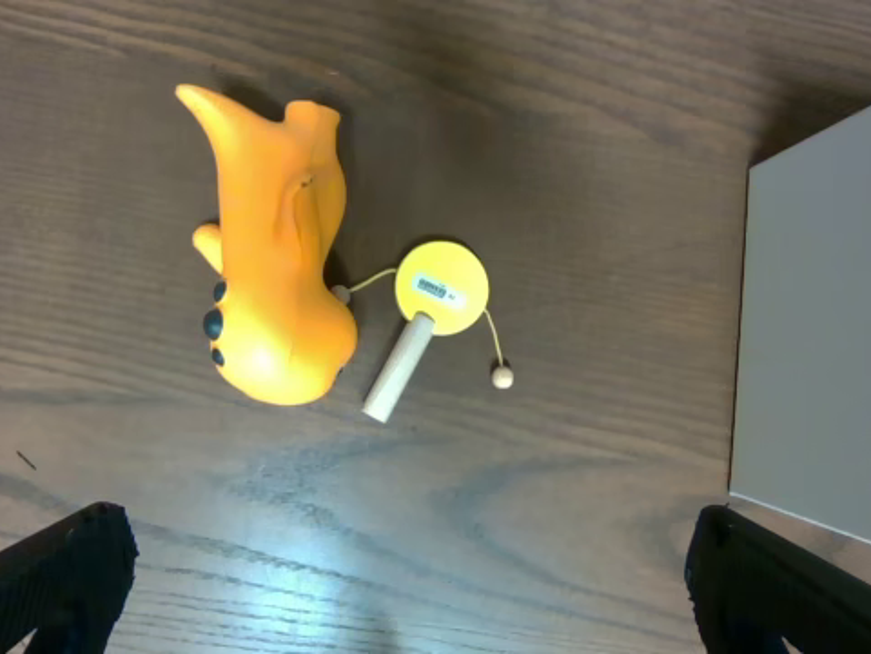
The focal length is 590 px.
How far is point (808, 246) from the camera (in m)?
0.287
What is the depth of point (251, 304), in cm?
25.2
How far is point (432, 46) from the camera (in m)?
0.332
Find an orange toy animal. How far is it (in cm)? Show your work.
Pixel: (278, 324)
Endpoints: (258, 116), (286, 404)
Size in pixels = √((286 − 258)² + (404 − 116)²) = 289 px
Real size ≈ 13.0 cm
Depth = focal length × real size ÷ size in pixels = 590 × 13.0 ÷ 289 = 26.5 cm
